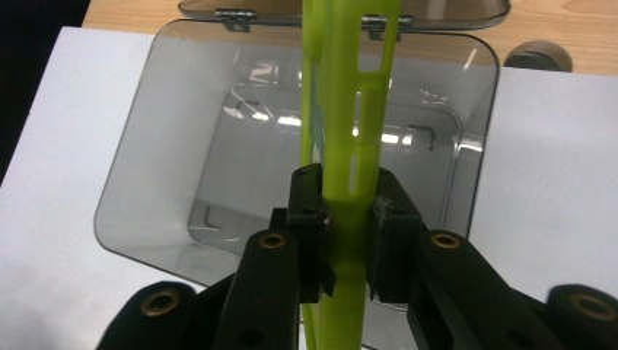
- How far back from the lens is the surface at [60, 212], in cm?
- Around 35.8 centimetres.
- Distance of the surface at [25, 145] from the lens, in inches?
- Estimated at 15.5 inches.
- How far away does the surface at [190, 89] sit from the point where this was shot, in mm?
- It's 274 millimetres away.
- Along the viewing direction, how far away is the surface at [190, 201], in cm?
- Roughly 30.8 centimetres from the viewpoint.
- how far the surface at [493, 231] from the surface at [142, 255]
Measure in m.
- Just about 0.251 metres.
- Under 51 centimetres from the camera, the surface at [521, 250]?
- Yes
